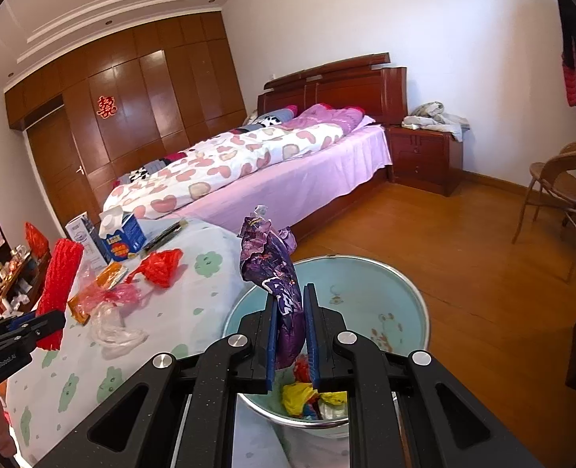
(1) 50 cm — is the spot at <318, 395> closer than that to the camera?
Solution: yes
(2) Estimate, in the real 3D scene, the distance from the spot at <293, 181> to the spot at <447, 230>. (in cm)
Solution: 94 cm
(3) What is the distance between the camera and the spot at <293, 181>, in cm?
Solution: 128 cm
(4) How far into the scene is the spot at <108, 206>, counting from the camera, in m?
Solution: 1.20 m
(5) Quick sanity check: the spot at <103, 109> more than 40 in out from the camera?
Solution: yes
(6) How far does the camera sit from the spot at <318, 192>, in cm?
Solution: 142 cm
